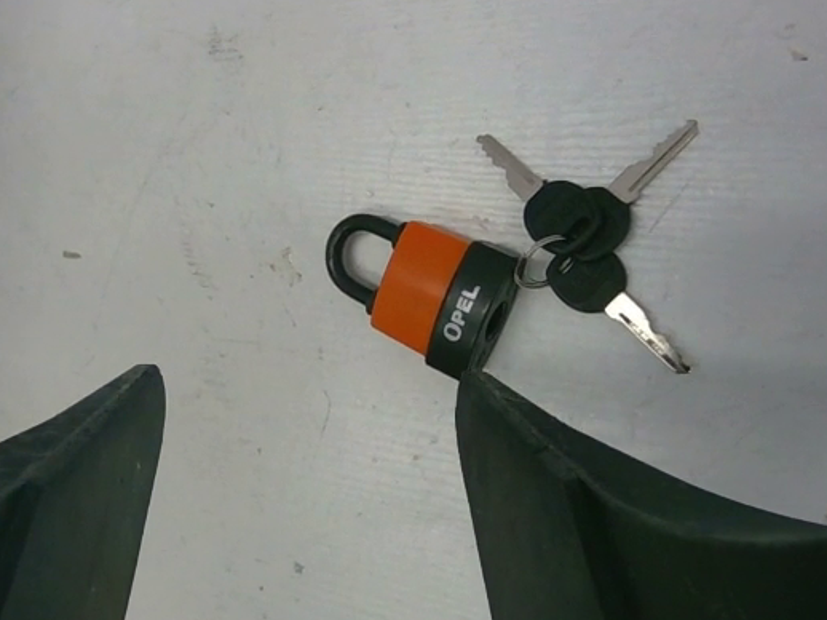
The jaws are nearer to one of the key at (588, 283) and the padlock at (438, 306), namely the padlock.
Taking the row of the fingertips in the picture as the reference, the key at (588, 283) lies above it.
